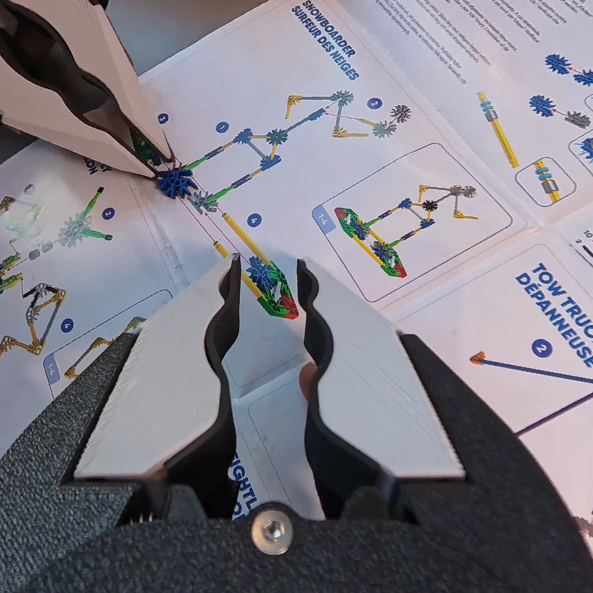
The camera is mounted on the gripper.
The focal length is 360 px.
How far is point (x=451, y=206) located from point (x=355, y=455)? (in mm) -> 129 mm
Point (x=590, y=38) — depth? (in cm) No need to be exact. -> 18 cm
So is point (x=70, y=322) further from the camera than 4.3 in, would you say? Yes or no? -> yes
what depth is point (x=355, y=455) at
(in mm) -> 67 mm
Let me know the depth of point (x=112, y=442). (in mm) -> 65 mm
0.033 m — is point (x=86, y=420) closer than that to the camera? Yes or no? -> no
